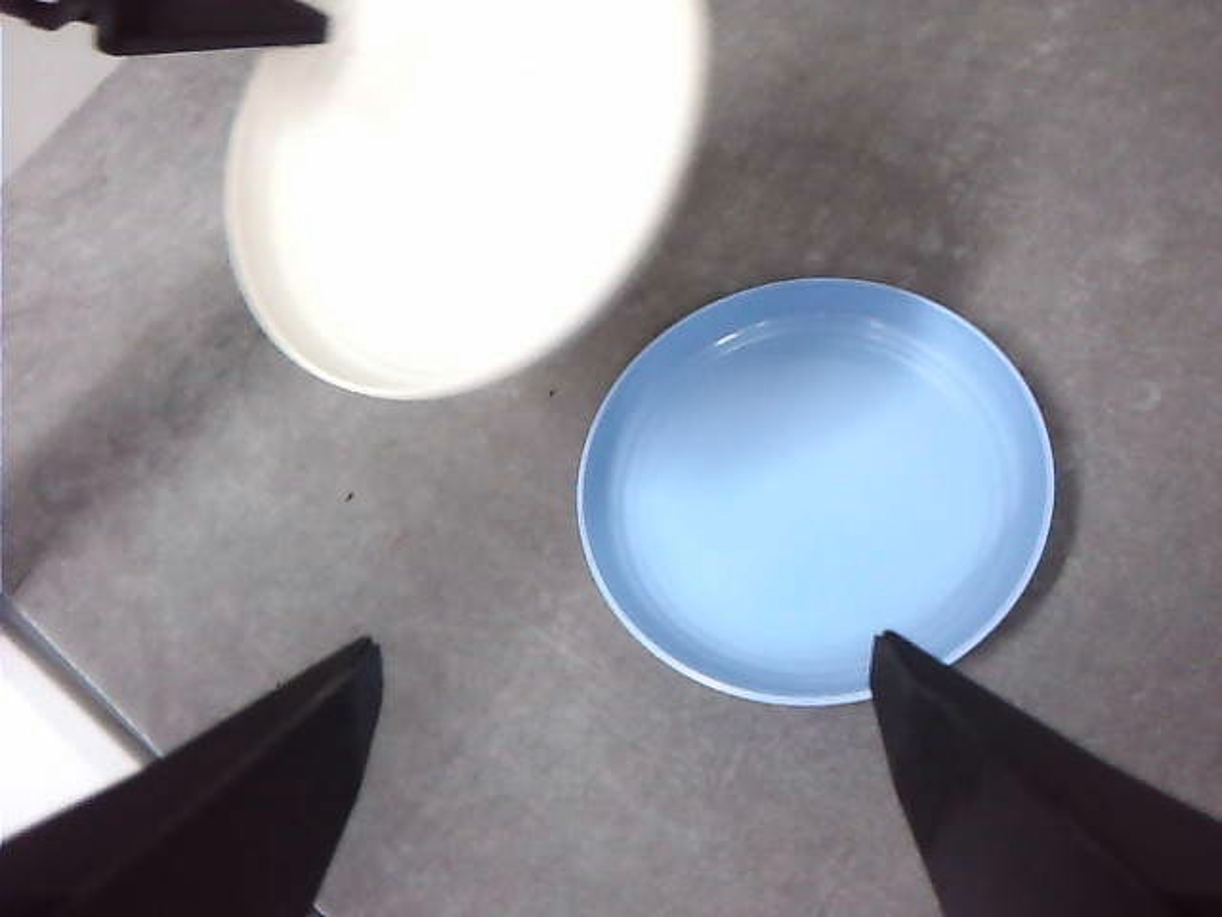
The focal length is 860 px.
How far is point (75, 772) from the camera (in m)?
0.428
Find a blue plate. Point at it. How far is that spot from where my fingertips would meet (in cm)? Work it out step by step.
Where the fingertips would meet: at (633, 662), depth ≈ 12.3 cm
Blue plate: at (816, 469), depth ≈ 38.9 cm
Forward = object depth − fingertip depth = 38.9 − 12.3 = 26.6 cm
Right of the fingertips ≈ 8.5 cm
Down from the fingertips ≈ -2.4 cm
Distance = √(forward² + right² + down²) = √(26.6² + 8.5² + (-2.4)²) = 28.0 cm
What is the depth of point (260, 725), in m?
0.094
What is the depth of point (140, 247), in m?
0.603
